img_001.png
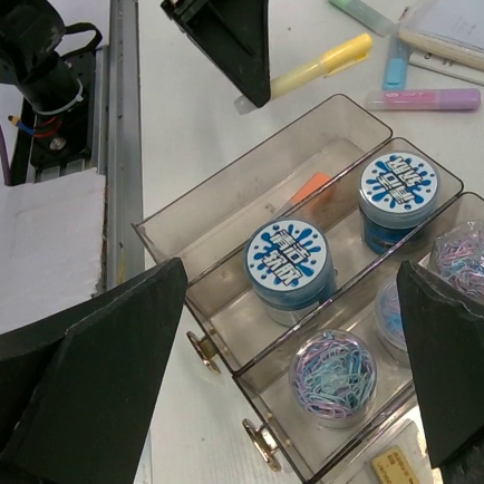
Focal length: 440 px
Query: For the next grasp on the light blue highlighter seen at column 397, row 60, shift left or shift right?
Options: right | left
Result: right
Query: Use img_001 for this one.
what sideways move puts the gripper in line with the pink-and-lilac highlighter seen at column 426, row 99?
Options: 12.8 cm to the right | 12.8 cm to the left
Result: 12.8 cm to the right
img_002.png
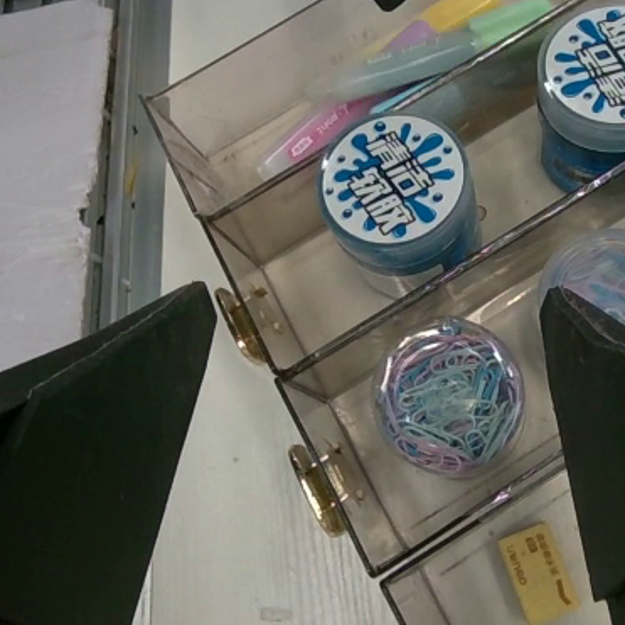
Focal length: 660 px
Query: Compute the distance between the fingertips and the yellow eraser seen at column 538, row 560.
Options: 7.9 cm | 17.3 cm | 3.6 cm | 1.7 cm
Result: 17.3 cm
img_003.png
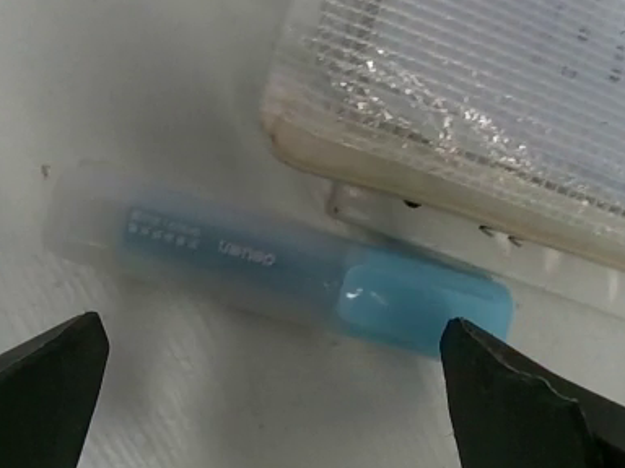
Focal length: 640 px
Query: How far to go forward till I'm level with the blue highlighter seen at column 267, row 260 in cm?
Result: 1.5 cm.
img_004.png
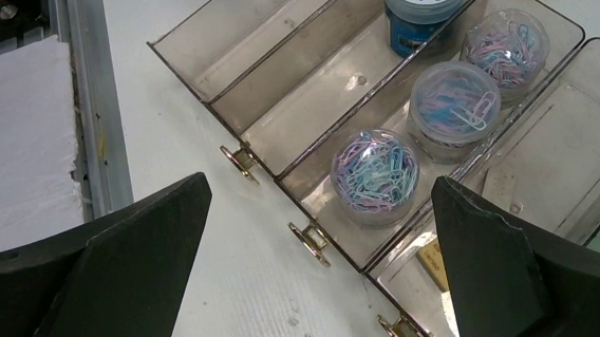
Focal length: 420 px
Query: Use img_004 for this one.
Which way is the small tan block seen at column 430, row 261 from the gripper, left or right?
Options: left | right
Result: right
